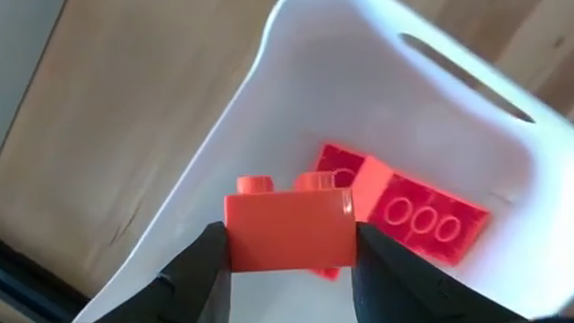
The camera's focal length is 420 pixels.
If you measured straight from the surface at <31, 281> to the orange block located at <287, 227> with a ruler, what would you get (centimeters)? around 22.3 cm
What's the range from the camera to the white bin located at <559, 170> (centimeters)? around 20.8 cm
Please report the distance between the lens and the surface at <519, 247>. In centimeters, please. around 22.0 cm
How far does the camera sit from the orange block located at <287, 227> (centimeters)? around 9.8 cm
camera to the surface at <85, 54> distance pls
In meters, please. around 0.231 m
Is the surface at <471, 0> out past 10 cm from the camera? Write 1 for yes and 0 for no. 1
